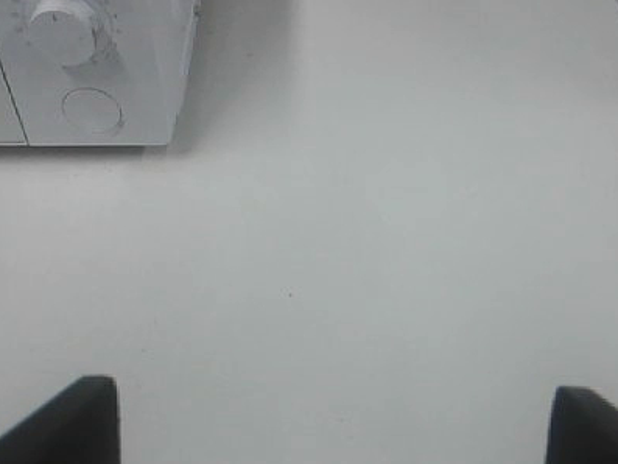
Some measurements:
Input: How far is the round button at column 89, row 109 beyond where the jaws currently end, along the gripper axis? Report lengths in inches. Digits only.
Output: 15.1
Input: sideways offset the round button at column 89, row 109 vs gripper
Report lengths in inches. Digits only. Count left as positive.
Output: 5.9
